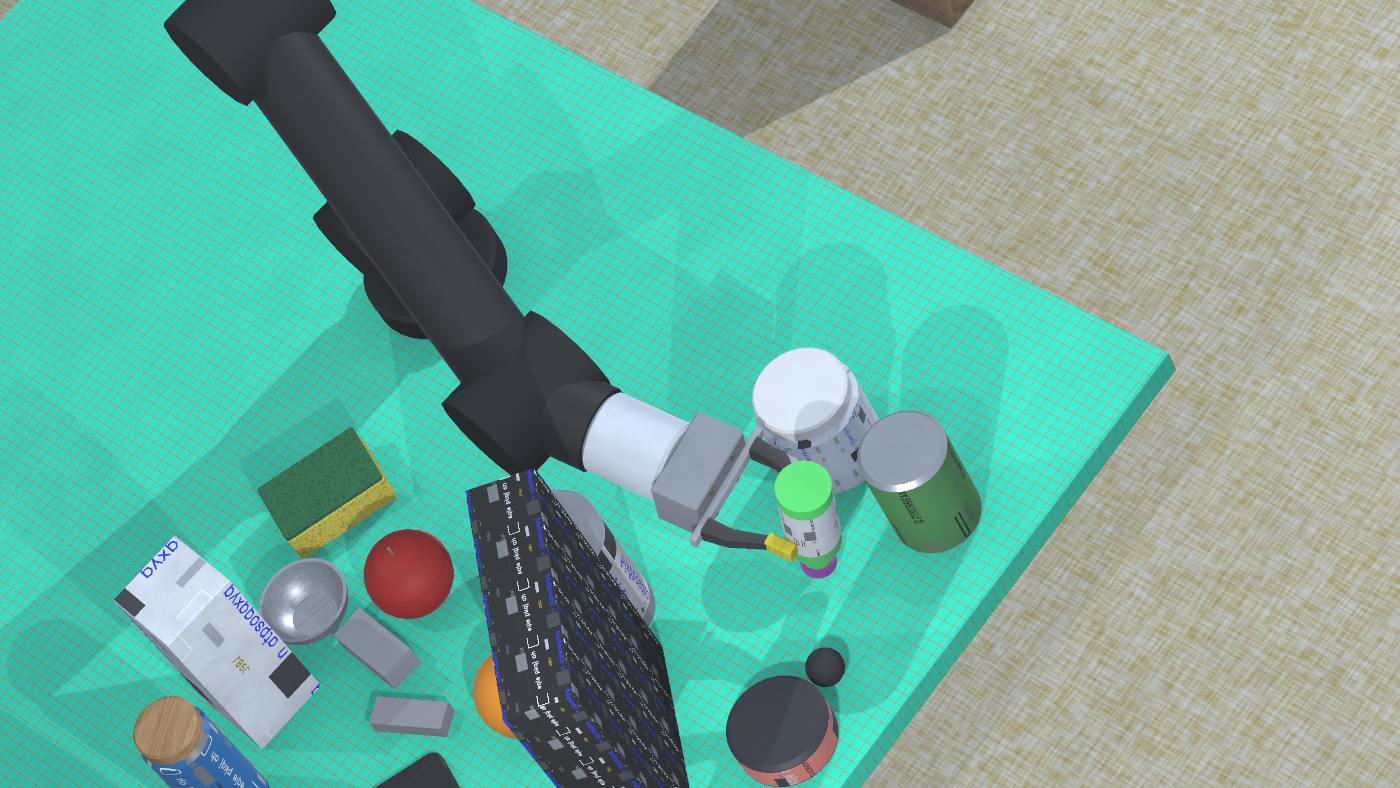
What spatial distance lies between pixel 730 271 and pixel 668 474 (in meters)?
0.315

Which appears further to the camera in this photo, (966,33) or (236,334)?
(966,33)

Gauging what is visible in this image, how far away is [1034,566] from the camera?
4.383 metres

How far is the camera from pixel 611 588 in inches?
131.57

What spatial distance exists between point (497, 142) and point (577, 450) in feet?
1.581

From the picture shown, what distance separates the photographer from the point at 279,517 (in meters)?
3.603

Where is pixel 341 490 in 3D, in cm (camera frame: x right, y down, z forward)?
(-30.3, 8.2, 359.6)

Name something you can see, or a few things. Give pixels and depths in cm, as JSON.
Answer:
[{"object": "jar", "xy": [191, 748], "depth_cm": 338.3}, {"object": "block", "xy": [411, 716], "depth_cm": 348.4}]

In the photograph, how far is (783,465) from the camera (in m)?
3.381

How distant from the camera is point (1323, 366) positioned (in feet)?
14.415

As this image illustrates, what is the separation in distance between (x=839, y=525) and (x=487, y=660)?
310 mm

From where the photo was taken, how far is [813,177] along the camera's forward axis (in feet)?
11.985

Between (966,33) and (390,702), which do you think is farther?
(966,33)

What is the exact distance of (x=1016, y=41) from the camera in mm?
4738

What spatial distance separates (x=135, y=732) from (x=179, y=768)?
0.152ft

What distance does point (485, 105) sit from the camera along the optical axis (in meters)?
3.814

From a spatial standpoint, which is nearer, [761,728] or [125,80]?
[761,728]

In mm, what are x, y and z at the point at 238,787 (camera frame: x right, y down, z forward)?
(-374, 319, 3448)
